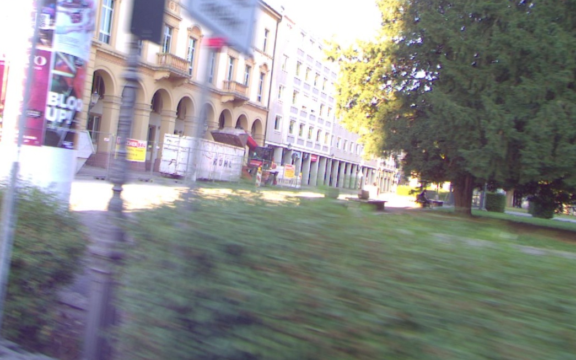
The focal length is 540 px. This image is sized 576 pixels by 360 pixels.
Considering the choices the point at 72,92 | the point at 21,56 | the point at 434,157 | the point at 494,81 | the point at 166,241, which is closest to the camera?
the point at 21,56

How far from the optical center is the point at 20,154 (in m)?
6.56

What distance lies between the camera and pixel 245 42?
2288 millimetres

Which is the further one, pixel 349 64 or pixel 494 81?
pixel 349 64

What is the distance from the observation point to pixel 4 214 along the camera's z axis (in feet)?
11.1

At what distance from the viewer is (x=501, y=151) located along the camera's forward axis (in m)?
15.2

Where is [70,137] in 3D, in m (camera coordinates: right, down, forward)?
(-2.93, -0.54, 7.01)

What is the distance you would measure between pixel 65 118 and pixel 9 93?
0.76 m

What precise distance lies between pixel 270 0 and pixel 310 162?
209 ft

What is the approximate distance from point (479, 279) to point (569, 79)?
8.14 metres

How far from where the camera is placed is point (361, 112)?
30.5 m

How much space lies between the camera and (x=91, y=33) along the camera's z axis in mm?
7274

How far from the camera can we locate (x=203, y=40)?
6.86 feet

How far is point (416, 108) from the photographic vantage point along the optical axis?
95.5ft

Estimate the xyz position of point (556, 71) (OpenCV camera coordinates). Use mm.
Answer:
(7124, -2822, 15776)

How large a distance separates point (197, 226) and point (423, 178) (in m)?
17.1

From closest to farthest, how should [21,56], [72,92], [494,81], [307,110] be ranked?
[21,56] → [72,92] → [494,81] → [307,110]

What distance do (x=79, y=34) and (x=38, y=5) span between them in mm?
624

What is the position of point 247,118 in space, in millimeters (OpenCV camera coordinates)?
(-3881, -5526, 50520)

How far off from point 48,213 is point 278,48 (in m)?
2.43

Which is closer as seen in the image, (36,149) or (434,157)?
(36,149)

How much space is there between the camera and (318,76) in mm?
65163

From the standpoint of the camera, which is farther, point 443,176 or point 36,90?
point 443,176
